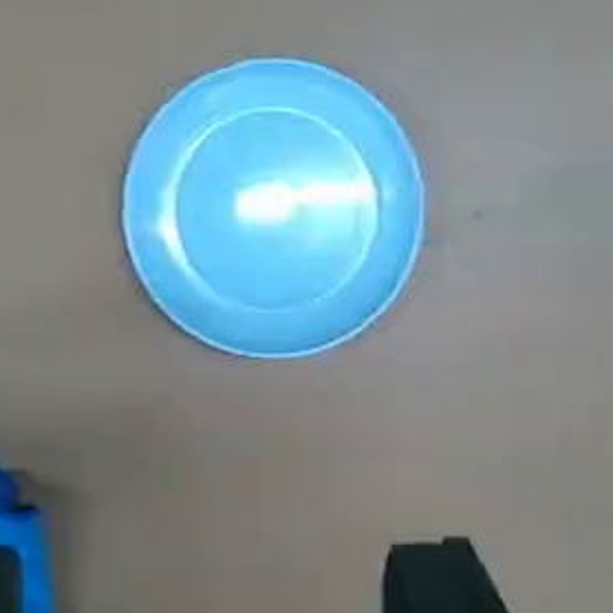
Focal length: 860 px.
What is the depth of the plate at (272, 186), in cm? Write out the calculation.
Real size ≈ 19.7 cm
Opposite edges: (124, 208), (422, 208)
Apparent size = 422 - 124 = 298 px
Depth = focal length * real size / apparent size = 860 * 19.7 / 298 = 56.9 cm
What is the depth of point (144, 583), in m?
0.605
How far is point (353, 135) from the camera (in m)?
0.575
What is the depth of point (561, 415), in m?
0.598
